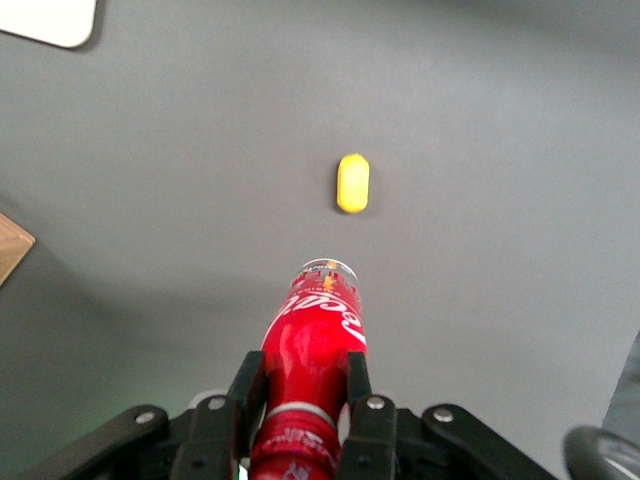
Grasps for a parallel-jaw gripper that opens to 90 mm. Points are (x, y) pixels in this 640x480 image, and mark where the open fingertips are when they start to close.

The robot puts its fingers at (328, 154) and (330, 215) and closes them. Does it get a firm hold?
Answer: No

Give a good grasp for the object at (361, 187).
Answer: [[330, 183], [372, 184]]

